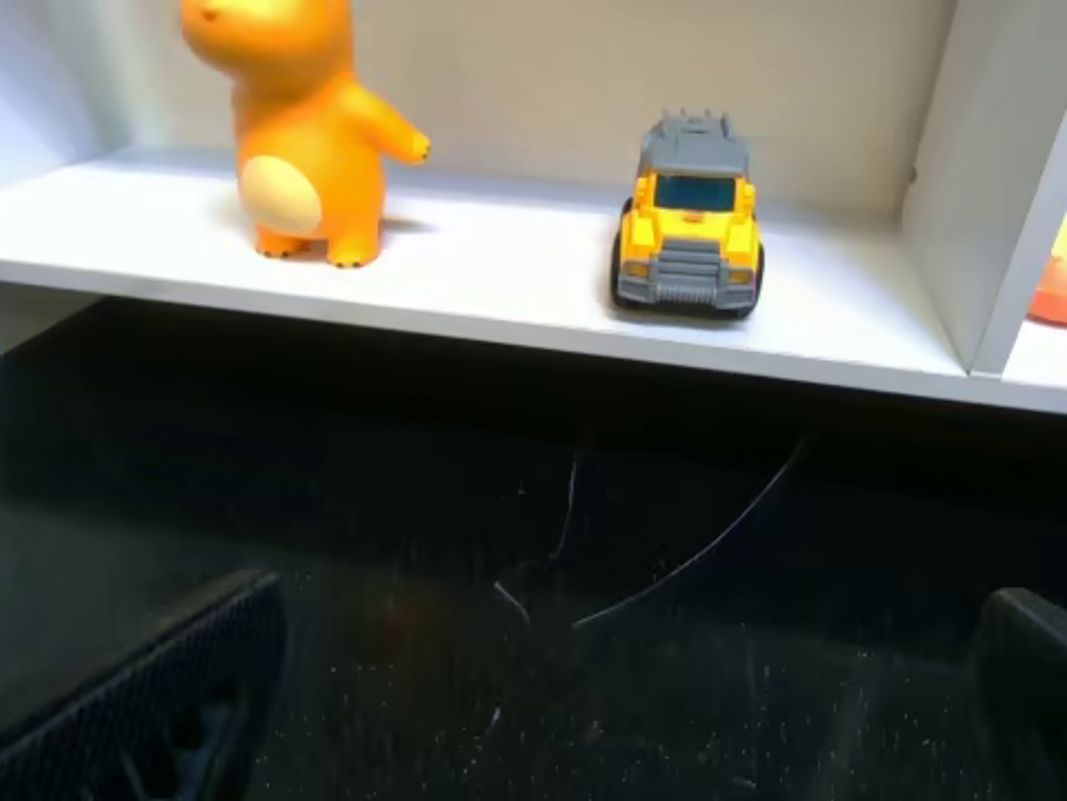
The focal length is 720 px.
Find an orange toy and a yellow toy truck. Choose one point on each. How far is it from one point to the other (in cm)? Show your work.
Orange toy: pixel (314, 125), depth ≈ 30.9 cm
Yellow toy truck: pixel (690, 256), depth ≈ 28.4 cm
Offset in the image plane ≈ 17.0 cm
Depth offset = 30.9 - 28.4 = 2.5 cm
Distance = √(offset in the image plane² + depth offset²) = √(17.0² + 2.5²) = 17.2 cm
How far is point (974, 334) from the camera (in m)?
0.285
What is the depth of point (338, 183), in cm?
32.2
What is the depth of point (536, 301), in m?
0.323
